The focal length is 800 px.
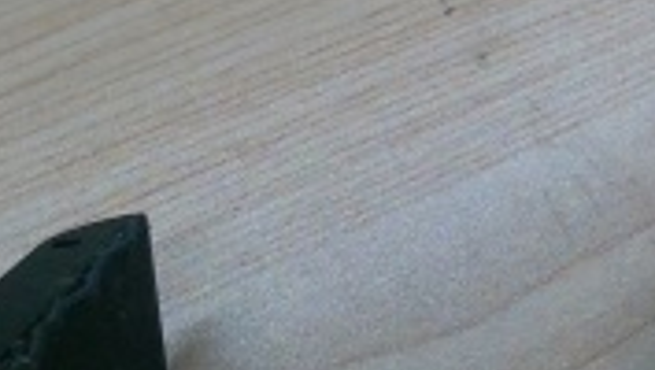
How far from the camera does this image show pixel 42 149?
12.4 centimetres

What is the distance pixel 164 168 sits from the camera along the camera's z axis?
0.397 feet

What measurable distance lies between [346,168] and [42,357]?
0.191ft

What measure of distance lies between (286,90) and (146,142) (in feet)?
0.07

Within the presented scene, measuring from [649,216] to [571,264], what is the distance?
14mm

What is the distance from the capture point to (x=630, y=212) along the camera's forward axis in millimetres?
112

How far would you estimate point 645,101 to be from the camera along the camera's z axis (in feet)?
0.40

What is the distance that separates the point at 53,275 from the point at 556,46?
0.09 m

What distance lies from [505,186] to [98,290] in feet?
0.20

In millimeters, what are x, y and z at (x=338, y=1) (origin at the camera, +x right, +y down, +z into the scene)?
(2, -29, 135)

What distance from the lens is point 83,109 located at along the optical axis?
0.13m

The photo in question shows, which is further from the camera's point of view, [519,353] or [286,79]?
[286,79]

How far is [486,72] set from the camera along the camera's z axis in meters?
0.13

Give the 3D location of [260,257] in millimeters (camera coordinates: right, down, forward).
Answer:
(-9, 10, 113)

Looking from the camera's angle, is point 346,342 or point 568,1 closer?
point 346,342

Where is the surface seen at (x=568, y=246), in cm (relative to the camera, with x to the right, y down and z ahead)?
(3.4, 0.9, 11.0)

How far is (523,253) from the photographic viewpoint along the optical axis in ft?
0.36

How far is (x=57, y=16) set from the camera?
13.7 cm

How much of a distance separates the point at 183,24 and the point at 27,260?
2.38 inches

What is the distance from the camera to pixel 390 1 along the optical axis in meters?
0.14
